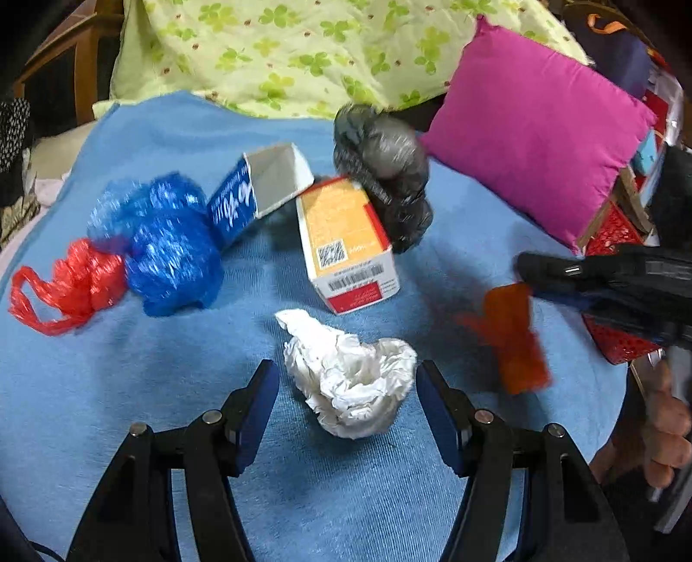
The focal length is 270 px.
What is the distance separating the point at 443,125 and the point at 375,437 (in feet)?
1.693

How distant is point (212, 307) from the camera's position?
163 millimetres

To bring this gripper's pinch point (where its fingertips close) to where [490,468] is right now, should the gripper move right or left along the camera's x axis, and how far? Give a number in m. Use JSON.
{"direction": "right", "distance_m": 0.038}

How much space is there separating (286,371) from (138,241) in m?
0.122

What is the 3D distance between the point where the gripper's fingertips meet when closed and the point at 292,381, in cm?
3.4

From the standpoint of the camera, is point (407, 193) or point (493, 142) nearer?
point (407, 193)

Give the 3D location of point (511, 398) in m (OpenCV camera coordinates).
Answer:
(0.119, 0.073, 0.153)

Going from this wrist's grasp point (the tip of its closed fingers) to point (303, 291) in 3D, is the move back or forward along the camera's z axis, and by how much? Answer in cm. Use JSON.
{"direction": "forward", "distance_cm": 5.3}

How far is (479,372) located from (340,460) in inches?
4.34

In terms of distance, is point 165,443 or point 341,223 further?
point 341,223

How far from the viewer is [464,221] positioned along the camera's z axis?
0.290 meters

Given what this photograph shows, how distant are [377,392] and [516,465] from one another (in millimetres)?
67

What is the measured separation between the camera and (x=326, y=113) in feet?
2.014

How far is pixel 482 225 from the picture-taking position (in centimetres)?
30.0

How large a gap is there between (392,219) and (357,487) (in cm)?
16.7

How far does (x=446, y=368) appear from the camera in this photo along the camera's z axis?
16.1 cm

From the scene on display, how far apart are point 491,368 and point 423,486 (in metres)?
0.097

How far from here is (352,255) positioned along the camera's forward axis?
138 mm

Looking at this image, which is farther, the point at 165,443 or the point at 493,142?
the point at 493,142

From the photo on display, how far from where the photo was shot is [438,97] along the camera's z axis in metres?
0.555

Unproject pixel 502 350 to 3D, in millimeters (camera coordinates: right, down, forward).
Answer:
(97, 33, 141)

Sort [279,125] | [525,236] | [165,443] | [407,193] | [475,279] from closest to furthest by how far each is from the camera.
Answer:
[165,443] < [407,193] < [475,279] < [525,236] < [279,125]

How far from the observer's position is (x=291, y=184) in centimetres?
15.4

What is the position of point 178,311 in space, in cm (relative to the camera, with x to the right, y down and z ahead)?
(-11.4, 1.0, 15.6)

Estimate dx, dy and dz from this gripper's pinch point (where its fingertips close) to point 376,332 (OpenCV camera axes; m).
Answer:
(0.021, -0.012, 0.041)

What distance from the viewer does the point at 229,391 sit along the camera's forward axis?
0.132 metres

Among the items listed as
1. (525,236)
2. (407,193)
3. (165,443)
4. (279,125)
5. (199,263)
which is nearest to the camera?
(165,443)
